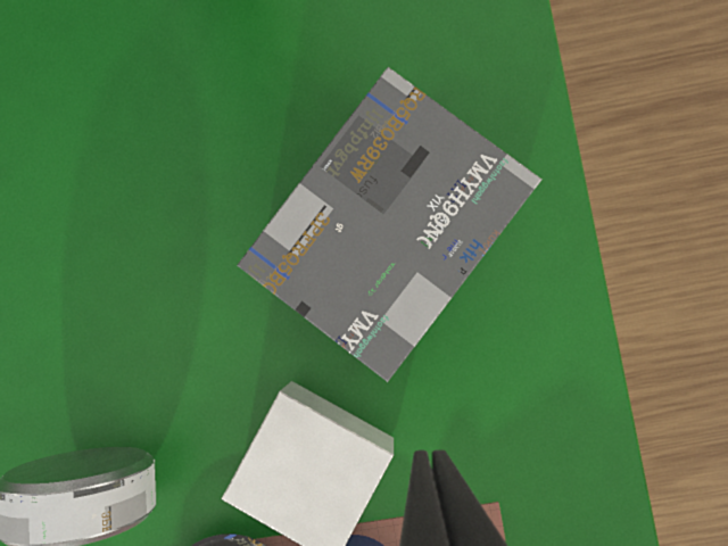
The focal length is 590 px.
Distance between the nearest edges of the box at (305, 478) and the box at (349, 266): 0.037 meters
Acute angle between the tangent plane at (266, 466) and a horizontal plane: 0 degrees
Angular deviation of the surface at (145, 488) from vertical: 5 degrees
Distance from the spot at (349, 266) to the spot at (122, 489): 0.177 meters
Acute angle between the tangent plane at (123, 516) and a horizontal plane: 60 degrees
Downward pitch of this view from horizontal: 86 degrees
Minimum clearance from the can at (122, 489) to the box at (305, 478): 0.043 meters
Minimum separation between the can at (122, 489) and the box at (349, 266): 0.128 meters
